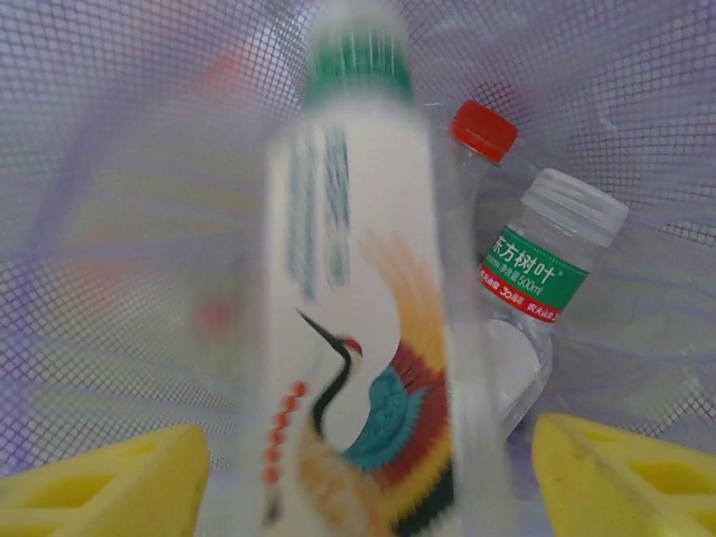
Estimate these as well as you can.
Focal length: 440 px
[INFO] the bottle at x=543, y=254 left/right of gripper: right
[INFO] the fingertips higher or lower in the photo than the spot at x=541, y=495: higher
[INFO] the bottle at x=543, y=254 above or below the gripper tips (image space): above
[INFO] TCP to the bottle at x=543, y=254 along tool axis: 91 mm
